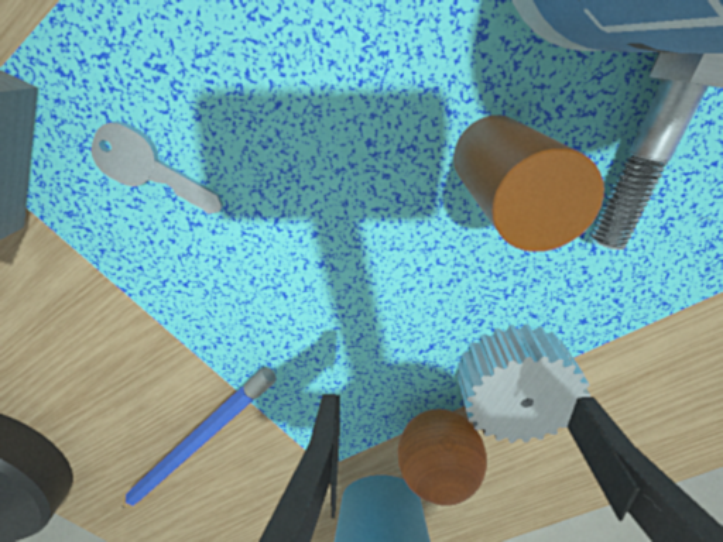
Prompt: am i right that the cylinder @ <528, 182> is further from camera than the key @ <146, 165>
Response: No

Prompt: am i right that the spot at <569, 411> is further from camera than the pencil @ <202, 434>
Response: No

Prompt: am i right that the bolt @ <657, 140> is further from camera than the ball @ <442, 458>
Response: No

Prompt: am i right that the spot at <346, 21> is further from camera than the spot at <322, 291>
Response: No

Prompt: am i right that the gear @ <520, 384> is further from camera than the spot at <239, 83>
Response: Yes

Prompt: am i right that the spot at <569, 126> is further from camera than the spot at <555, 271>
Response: No

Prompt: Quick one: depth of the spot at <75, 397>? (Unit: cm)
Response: Approximately 19.9 centimetres

